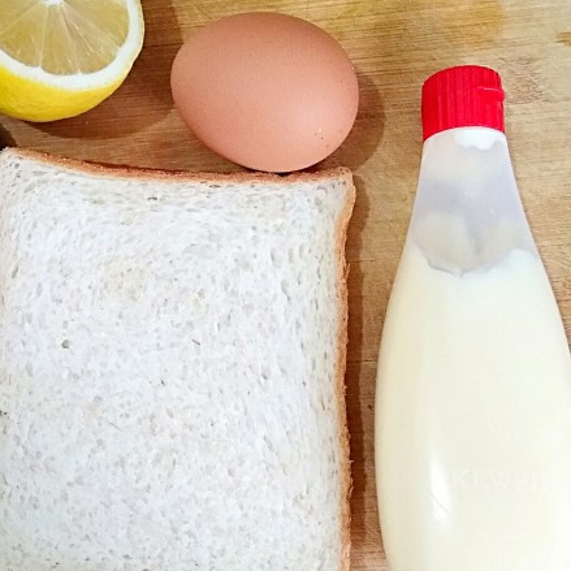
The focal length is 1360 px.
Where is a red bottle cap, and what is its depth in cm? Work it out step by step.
Location: (462, 99)
Opposite edges: (420, 107), (504, 94)
Span in the image = √((504 - 420)² + (107 - 94)²) = 85 px
Actual span ≈ 2.5 cm
Distance = focal length · actual span / span in the image = 1360 · 2.5 / 85 = 40.0 cm
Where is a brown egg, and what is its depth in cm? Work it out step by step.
Location: (265, 90)
Opposite edges: (173, 66), (355, 113)
Span in the image = √((355 - 173)² + (113 - 66)²) = 188 px
Actual span ≈ 5.7 cm
Distance = focal length · actual span / span in the image = 1360 · 5.7 / 188 = 41.2 cm
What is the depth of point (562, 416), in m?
0.397
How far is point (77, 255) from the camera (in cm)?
43.2
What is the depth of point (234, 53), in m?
0.411
